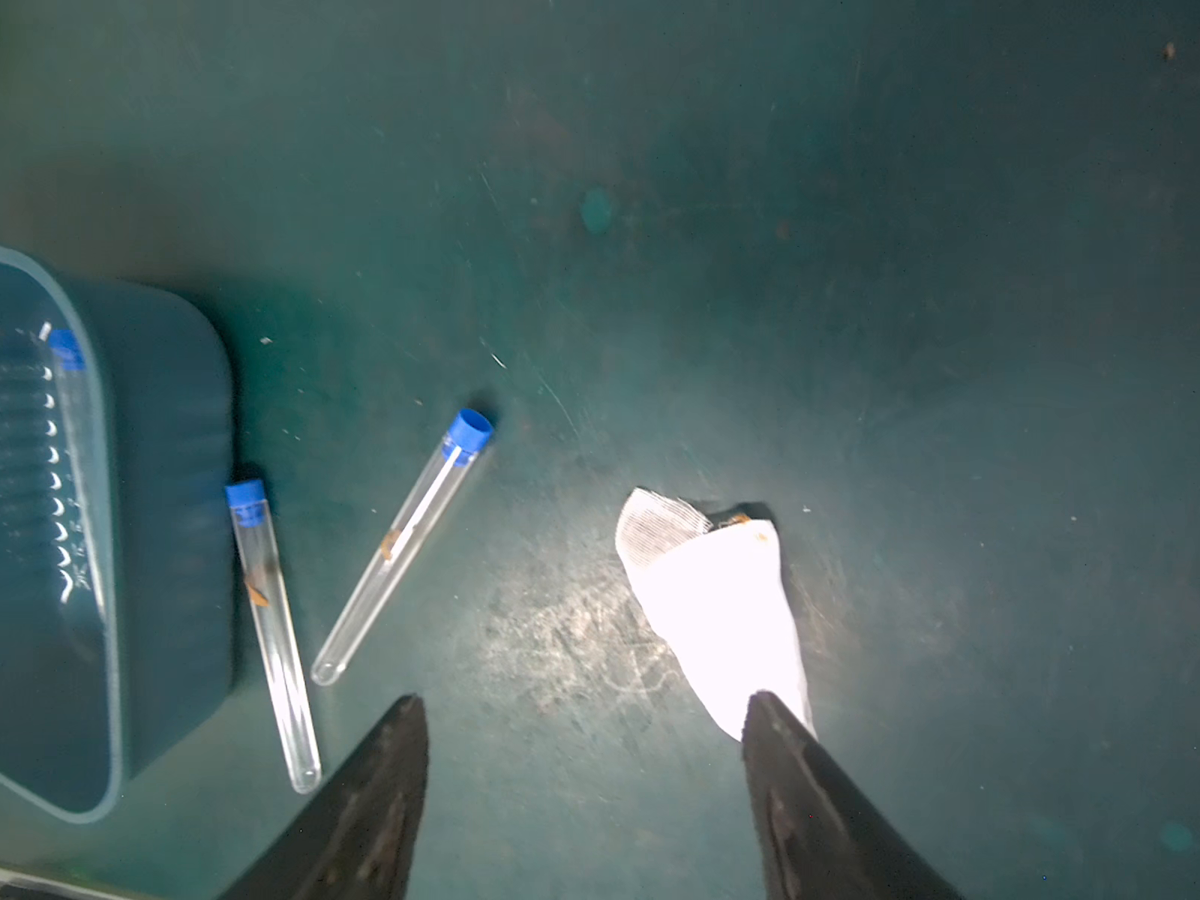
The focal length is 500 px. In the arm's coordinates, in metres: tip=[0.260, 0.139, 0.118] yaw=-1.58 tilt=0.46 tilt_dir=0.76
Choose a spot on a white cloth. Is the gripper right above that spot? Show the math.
White cloth: pixel (703, 576)
Going straight down, the gripper lands at: (678, 547)
Error right in the picture ≈ 0.010 m
Error up in the picture ≈ -0.009 m
Picture right, in the arm's axes = (cos(yaw), sin(yaw)) = (cos(-1.58), sin(-1.58)) = (-0.009, -1.000)
Picture up, in the arm's axes = (-sin(yaw), cos(yaw)) = (1.000, -0.009)
Move = error right × picture right + error up × picture up = 0.010 × (-0.009, -1.000) + (-0.009) × (1.000, -0.009) = (-0.009, -0.010) m
Goal = tip + move = (0.260, 0.139) + (-0.009, -0.010) = (0.251, 0.129) m
Distance to move = √((-0.009)² + (-0.010)²) = 0.013 m
Lined up (within 0.02 m)? 0.013 < 0.02, so yes
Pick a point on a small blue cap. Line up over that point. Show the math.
Small blue cap: pixel (468, 433)
Going straight down, the gripper lands at: (678, 547)
Error right in the picture ≈ -0.086 m
Error up in the picture ≈ 0.036 m
Picture right, in the arm's axes = (cos(yaw), sin(yaw)) = (cos(-1.58), sin(-1.58)) = (-0.009, -1.000)
Picture up, in the arm's axes = (-sin(yaw), cos(yaw)) = (1.000, -0.009)
Move = error right × picture right + error up × picture up = -0.086 × (-0.009, -1.000) + 0.036 × (1.000, -0.009) = (0.037, 0.086) m
Goal = tip + move = (0.260, 0.139) + (0.037, 0.086) = (0.297, 0.225) m
Distance to move = √(0.037² + 0.086²) = 0.094 m
Lined up before the move (within 0.02 m)? 0.094 ≥ 0.02, so no
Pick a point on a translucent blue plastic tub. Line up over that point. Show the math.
Translucent blue plastic tub: pixel (48, 388)
Going straight down, the gripper lands at: (678, 547)
Error right in the picture ≈ -0.360 m
Error up in the picture ≈ 0.047 m
Picture right, in the arm's axes = (cos(yaw), sin(yaw)) = (cos(-1.58), sin(-1.58)) = (-0.009, -1.000)
Picture up, in the arm's axes = (-sin(yaw), cos(yaw)) = (1.000, -0.009)
Move = error right × picture right + error up × picture up = -0.360 × (-0.009, -1.000) + 0.047 × (1.000, -0.009) = (0.050, 0.360) m
Goal = tip + move = (0.260, 0.139) + (0.050, 0.360) = (0.310, 0.499) m
Distance to move = √(0.050² + 0.360²) = 0.363 m
Lined up before the move (within 0.02 m)? 0.363 ≥ 0.02, so no
